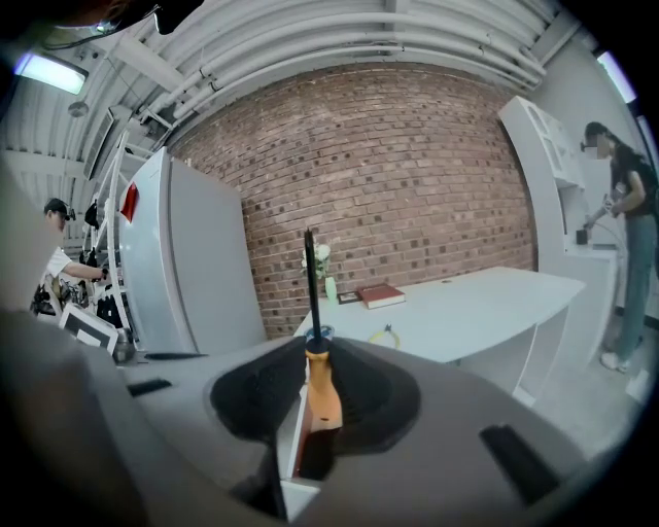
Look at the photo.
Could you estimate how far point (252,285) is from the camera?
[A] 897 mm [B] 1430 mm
[A] 897 mm
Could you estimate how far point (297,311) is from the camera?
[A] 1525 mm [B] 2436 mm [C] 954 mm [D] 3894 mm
[C] 954 mm
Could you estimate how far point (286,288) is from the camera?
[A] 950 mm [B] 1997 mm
[A] 950 mm
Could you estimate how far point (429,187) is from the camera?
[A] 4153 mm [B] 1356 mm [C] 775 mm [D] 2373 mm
[C] 775 mm
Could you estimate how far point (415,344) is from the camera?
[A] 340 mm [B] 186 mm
[A] 340 mm
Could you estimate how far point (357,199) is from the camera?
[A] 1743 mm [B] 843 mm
[B] 843 mm
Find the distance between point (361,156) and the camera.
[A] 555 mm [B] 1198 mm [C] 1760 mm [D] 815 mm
[D] 815 mm
